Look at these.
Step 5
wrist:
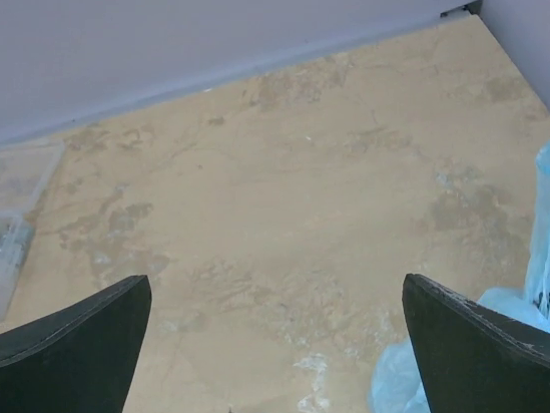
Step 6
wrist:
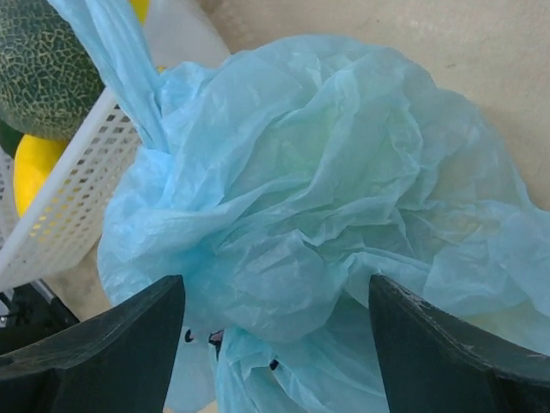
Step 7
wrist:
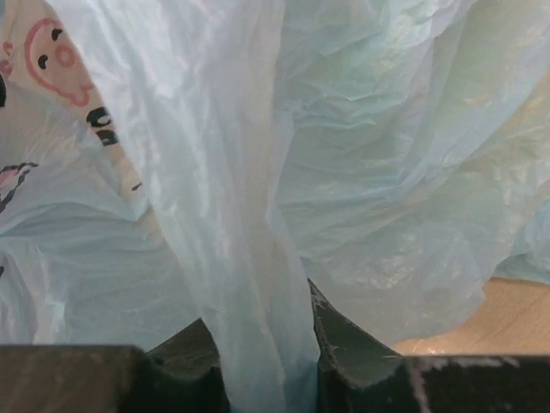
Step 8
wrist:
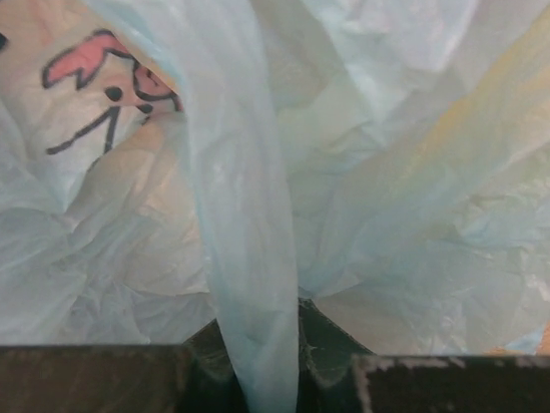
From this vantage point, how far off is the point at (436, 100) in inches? 5.5
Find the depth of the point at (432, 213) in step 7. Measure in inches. 7.0
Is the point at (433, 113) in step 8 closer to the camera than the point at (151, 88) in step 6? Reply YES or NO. YES.
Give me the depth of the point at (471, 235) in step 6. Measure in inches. 5.6
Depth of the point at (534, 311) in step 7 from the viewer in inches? 8.0
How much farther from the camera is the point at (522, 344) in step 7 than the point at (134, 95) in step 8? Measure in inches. 2.4
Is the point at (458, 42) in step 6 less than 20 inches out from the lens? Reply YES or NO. YES.
